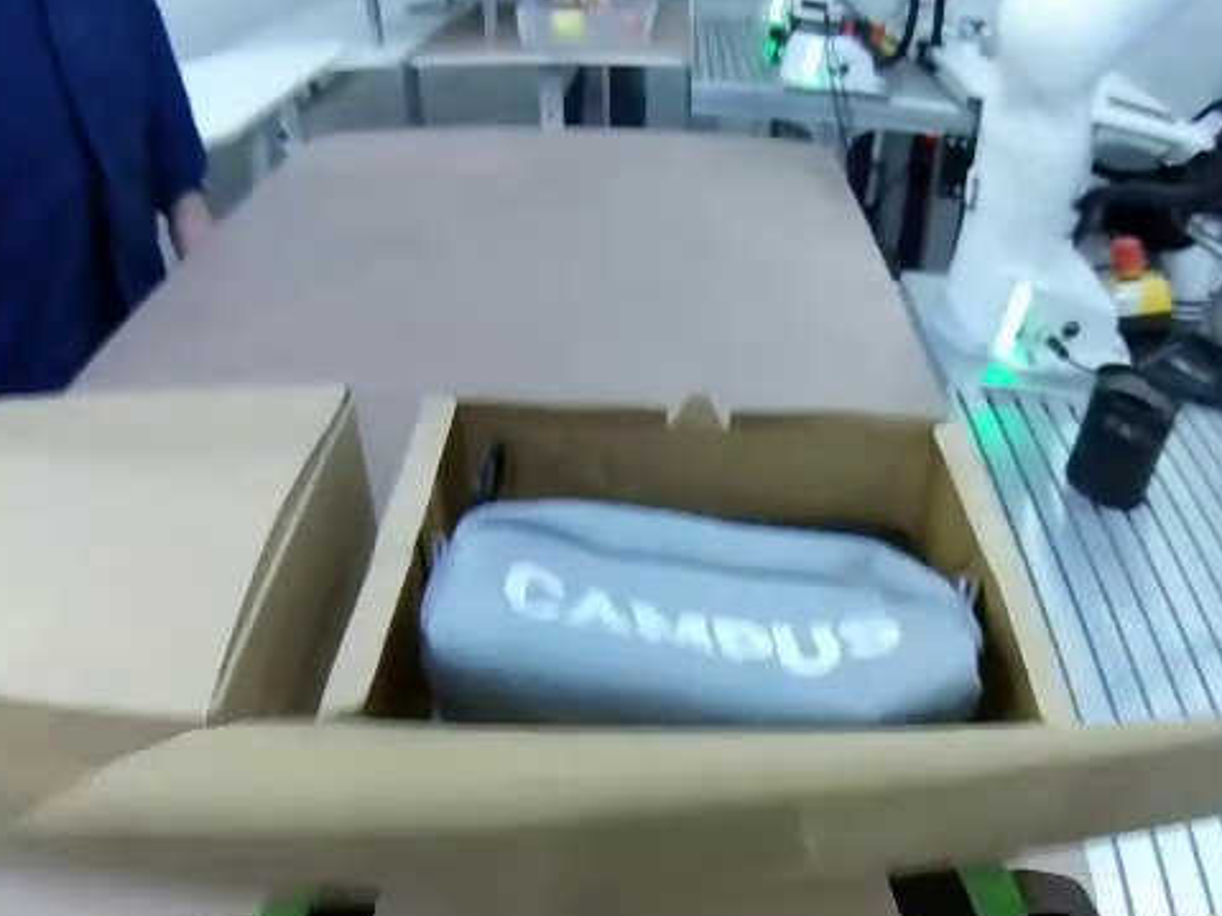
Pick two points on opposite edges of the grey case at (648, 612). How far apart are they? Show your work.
True size: about 20.7 cm
Endpoints: (419, 609), (975, 617)
Size in the image = sqrt((975 - 419)^2 + (617 - 609)^2) = 556 px
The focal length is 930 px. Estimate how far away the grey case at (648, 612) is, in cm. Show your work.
Distance from the camera = focal length * true size / size in the image = 930 * 20.7 / 556 = 34.6 cm
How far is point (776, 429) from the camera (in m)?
0.40
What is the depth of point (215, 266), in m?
0.72
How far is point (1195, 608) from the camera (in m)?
0.61
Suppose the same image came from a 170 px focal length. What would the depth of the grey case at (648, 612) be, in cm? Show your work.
Distance from the camera = focal length * true size / size in the image = 170 * 20.7 / 556 = 6.3 cm
